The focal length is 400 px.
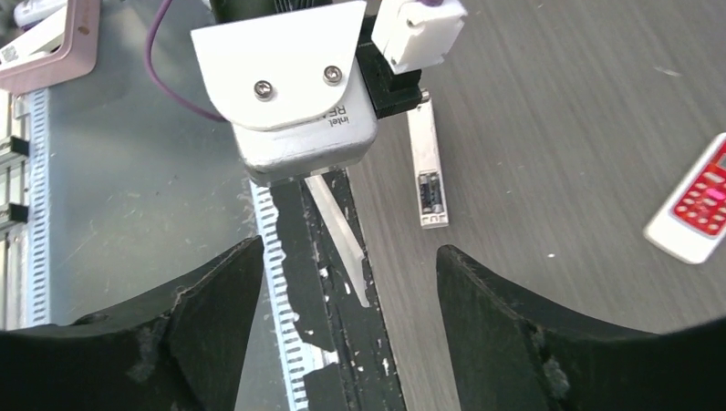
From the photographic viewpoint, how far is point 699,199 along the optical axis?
1.260ft

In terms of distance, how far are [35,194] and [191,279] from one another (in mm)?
695

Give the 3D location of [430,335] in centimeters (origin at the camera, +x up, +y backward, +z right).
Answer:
(-14.1, -42.9, 7.3)

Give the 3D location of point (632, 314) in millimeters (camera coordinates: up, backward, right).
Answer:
(-108, -390, 265)

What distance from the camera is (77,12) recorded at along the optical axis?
616 mm

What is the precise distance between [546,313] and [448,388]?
0.376 metres

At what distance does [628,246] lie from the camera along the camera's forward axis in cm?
40.4

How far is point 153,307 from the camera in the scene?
0.080 metres

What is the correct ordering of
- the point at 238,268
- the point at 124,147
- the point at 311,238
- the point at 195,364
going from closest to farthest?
the point at 195,364 < the point at 238,268 < the point at 311,238 < the point at 124,147

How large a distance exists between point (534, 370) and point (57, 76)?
81.2cm

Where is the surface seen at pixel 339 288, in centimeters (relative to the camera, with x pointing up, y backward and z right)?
(-9.7, -46.3, -2.8)

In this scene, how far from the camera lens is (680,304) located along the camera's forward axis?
38.2cm

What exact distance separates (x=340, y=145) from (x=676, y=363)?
0.089 m

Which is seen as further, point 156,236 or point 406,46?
point 156,236

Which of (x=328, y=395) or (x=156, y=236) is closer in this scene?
(x=328, y=395)

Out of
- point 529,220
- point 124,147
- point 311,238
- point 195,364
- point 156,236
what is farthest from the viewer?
point 124,147

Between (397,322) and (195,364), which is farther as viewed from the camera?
(397,322)

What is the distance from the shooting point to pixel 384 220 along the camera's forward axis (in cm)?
47.0

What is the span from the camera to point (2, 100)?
675 mm

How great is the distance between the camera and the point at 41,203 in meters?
0.601

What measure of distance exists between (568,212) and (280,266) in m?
0.335

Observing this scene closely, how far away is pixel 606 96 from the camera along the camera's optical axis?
0.442m

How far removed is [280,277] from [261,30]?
1.321 ft
